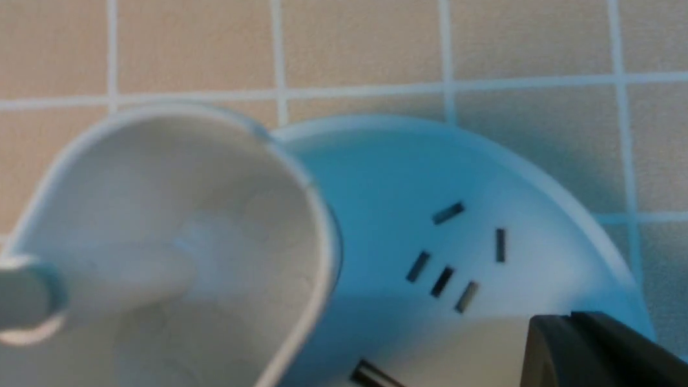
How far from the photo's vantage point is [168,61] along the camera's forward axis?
16.0cm

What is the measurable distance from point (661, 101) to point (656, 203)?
2.7 cm

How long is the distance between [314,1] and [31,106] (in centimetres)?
8.2

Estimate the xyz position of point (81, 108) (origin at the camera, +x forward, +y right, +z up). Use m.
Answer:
(0.161, -0.071, 0.023)

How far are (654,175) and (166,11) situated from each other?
0.14 meters

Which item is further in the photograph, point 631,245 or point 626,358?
point 631,245

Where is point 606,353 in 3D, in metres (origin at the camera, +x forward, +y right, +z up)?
(0.099, 0.045, -0.027)

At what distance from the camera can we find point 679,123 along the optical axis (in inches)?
6.02

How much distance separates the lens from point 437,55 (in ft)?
0.52

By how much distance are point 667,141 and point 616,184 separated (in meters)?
0.02

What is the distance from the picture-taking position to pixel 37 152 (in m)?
0.16

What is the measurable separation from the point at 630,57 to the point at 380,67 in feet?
0.21

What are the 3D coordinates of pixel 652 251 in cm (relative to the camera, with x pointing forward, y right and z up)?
(15.1, 8.0, -1.5)

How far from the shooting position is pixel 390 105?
0.16 metres

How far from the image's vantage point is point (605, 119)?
15.4cm

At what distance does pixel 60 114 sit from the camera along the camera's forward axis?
161 mm

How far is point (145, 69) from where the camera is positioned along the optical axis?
6.32 inches

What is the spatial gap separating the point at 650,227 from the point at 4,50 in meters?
0.18

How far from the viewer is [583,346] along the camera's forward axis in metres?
0.10

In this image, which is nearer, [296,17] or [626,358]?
[626,358]

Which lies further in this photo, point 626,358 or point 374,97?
point 374,97
